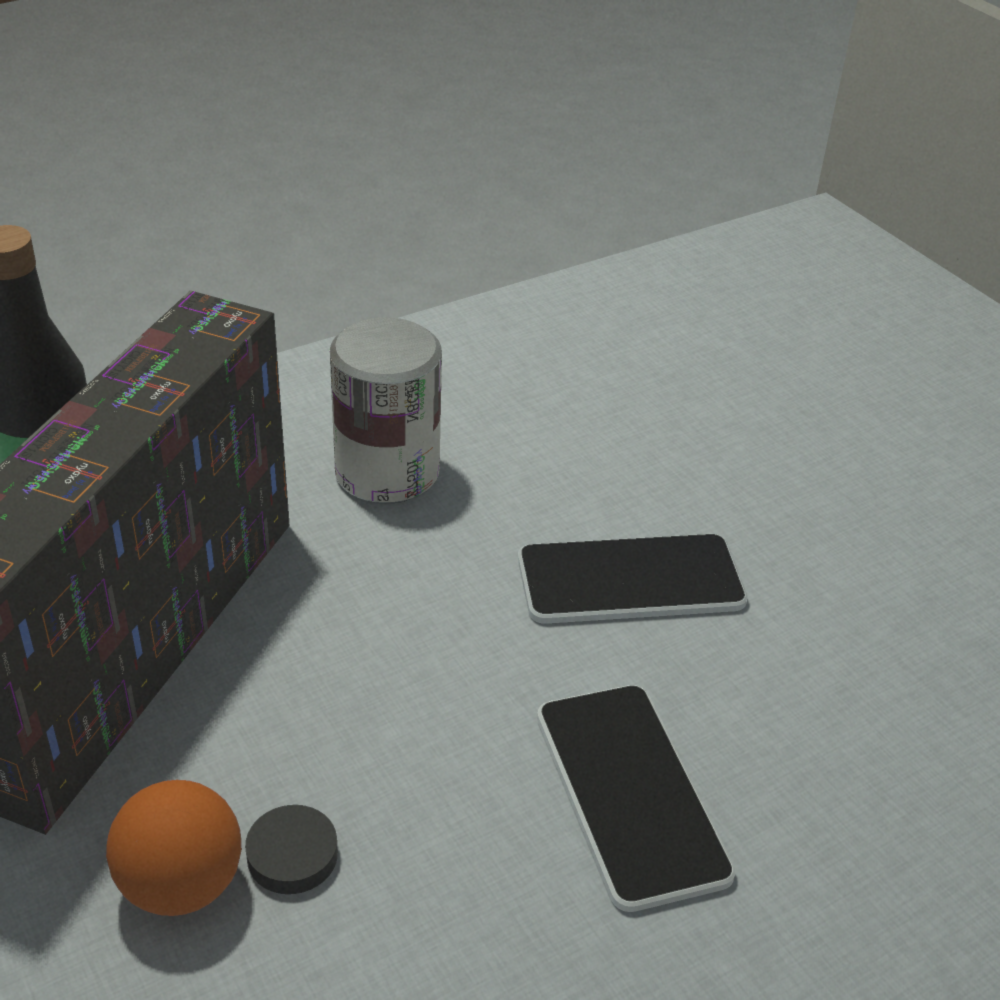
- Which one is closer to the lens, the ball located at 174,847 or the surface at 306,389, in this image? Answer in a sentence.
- For the ball located at 174,847 versus the surface at 306,389, closer to the camera is the ball located at 174,847.
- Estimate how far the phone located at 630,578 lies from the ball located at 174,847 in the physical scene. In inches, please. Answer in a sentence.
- The vector from the ball located at 174,847 to the phone located at 630,578 has a length of 14.0 inches.
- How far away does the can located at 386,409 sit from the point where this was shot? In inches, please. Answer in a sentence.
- From where the picture was taken, the can located at 386,409 is about 35.4 inches away.
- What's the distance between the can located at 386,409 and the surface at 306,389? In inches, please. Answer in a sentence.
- The direct distance between the can located at 386,409 and the surface at 306,389 works out to 6.8 inches.
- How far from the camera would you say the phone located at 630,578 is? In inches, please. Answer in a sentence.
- The camera is separated from the phone located at 630,578 by 35.4 inches.
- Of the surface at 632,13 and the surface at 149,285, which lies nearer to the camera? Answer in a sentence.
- Out of the surface at 632,13 and the surface at 149,285, closest to the camera is the surface at 149,285.
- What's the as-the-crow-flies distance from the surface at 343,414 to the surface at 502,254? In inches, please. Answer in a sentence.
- In the real scene, the surface at 343,414 and the surface at 502,254 are separated by 71.1 inches, point to point.
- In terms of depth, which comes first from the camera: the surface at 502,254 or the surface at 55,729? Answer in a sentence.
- Of the surface at 502,254 and the surface at 55,729, nearest the camera position is the surface at 55,729.
